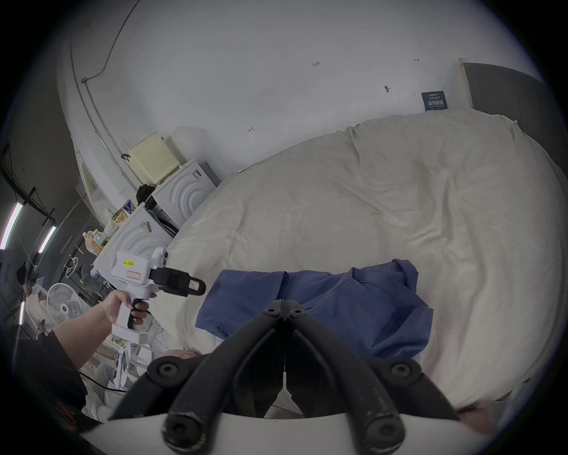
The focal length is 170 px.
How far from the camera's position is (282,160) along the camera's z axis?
35.26 inches

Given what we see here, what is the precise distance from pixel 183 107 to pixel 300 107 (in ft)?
3.49

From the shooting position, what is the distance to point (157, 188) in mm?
1012

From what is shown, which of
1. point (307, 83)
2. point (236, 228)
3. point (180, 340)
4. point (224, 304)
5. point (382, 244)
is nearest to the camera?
point (382, 244)

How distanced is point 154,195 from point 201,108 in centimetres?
80.4

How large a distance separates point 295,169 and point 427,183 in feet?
1.70

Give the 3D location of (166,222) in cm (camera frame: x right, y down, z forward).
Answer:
(-92.4, -4.3, 112.0)

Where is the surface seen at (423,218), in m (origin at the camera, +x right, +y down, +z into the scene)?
(0.259, -0.017, 0.241)

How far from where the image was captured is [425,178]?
0.29m

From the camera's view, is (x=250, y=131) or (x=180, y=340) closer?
(x=180, y=340)

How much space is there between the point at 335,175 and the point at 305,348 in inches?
19.91

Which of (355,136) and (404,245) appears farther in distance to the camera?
(355,136)

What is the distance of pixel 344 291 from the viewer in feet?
0.69

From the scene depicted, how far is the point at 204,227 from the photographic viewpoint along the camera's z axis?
75.6 cm

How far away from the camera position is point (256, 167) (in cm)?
109.6

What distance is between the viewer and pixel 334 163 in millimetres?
561

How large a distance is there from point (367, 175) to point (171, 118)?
180.7cm

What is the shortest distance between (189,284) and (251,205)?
0.40 m

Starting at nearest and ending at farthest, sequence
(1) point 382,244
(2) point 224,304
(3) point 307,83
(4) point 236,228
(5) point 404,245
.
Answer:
1. (5) point 404,245
2. (1) point 382,244
3. (2) point 224,304
4. (4) point 236,228
5. (3) point 307,83

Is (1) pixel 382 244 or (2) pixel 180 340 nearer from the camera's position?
(1) pixel 382 244

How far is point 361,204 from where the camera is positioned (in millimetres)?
353

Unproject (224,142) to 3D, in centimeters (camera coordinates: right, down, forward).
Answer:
(-50.8, -73.5, 126.9)

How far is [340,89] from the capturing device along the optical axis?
74.4cm
